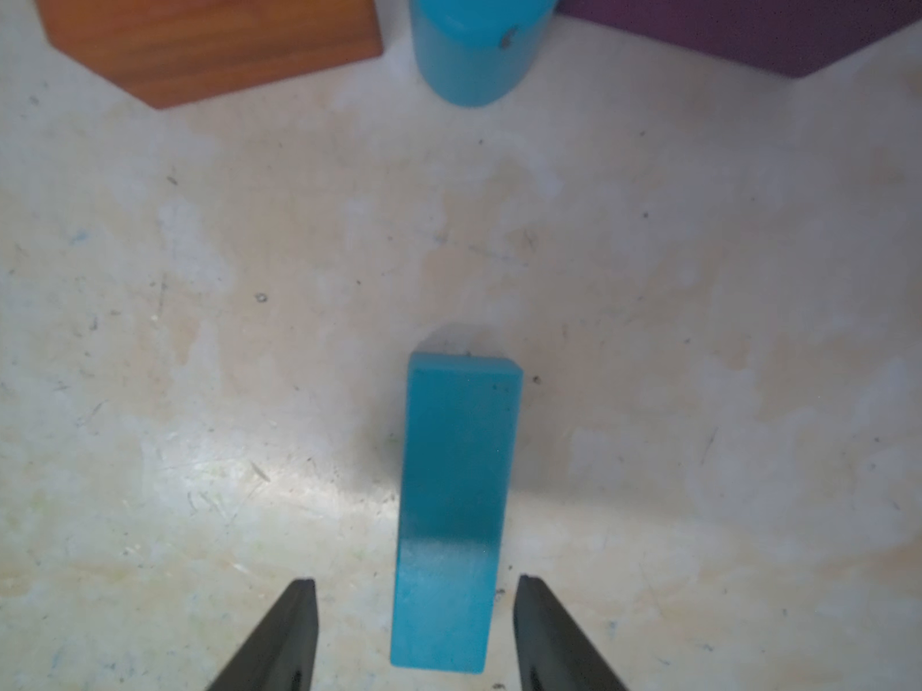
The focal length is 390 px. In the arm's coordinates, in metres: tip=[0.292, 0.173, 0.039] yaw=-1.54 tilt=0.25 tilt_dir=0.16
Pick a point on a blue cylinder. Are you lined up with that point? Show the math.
Blue cylinder: pixel (463, 27)
Going straight down, the gripper lands at: (422, 574)
Error right in the picture ≈ 0.006 m
Error up in the picture ≈ 0.109 m
Picture right, in the arm's axes = (cos(yaw), sin(yaw)) = (cos(-1.54), sin(-1.54)) = (0.031, -1.000)
Picture up, in the arm's axes = (-sin(yaw), cos(yaw)) = (1.000, 0.031)
Move = error right × picture right + error up × picture up = 0.006 × (0.031, -1.000) + 0.109 × (1.000, 0.031) = (0.109, -0.003) m
New position = tip + move = (0.292, 0.173) + (0.109, -0.003) = (0.401, 0.170) m
Distance to move = √(0.109² + (-0.003)²) = 0.109 m
Lined up (within 0.02 m)? 0.109 ≥ 0.02, so no
